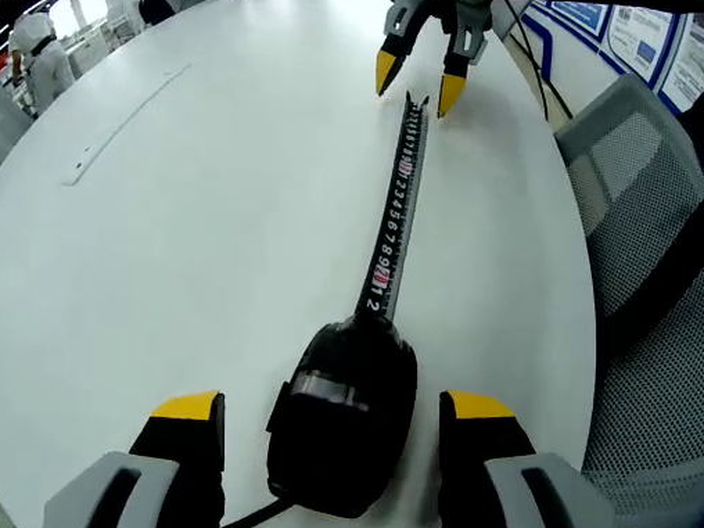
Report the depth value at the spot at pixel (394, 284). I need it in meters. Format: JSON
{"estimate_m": 0.193}

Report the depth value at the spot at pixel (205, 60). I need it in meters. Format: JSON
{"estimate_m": 0.382}

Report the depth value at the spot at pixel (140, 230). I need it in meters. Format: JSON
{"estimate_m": 0.210}

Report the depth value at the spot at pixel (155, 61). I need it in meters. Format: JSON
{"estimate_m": 0.416}

